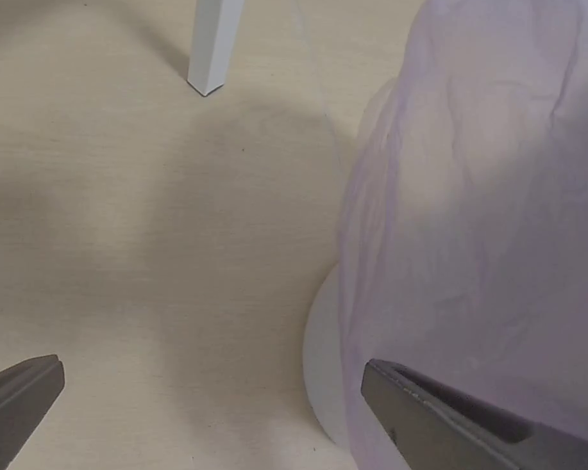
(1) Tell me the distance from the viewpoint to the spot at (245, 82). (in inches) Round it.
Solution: 12 inches, roughly.
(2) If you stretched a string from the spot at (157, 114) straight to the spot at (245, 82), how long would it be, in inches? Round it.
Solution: 4 inches or so.
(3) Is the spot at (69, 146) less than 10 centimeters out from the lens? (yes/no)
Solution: no
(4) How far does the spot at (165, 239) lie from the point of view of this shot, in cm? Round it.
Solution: Approximately 23 centimeters.
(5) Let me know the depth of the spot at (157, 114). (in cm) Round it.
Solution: 25 centimeters from the camera.
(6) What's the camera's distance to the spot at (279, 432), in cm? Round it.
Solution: Depth: 22 centimeters.
